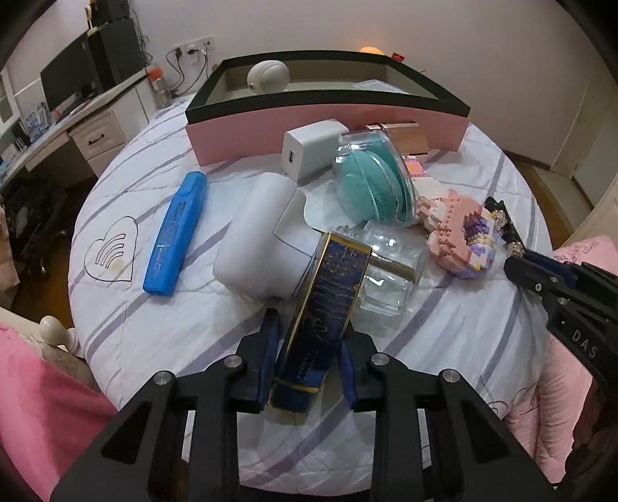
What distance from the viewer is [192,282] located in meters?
0.134

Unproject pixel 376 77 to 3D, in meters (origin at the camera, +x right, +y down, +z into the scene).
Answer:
(0.128, -0.310, 0.318)

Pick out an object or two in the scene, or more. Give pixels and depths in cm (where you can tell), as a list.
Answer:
- blue highlighter [176,234]: 13.7 cm
- clear glass bottle [390,278]
- pink tray [245,134]: 18.1 cm
- pink brick donut [464,239]: 11.9 cm
- white charger block [313,149]: 16.1 cm

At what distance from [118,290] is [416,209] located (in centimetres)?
20.8

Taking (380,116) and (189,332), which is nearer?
(189,332)

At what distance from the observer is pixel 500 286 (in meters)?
0.123

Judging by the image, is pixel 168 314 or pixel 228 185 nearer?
pixel 168 314

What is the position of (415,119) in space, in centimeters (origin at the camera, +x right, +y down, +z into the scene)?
(10.7, -12.8, 18.2)

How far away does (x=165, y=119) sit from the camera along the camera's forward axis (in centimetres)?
27.5

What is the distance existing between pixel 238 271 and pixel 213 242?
2.56 inches

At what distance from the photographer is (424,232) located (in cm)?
14.6

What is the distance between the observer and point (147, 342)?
112 mm

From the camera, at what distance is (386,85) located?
0.230 m

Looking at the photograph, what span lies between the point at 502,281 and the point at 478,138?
0.777 feet

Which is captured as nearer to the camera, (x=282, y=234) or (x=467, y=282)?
(x=282, y=234)

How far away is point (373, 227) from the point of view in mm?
137

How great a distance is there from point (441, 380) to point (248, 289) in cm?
8.3

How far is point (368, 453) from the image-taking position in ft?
0.266
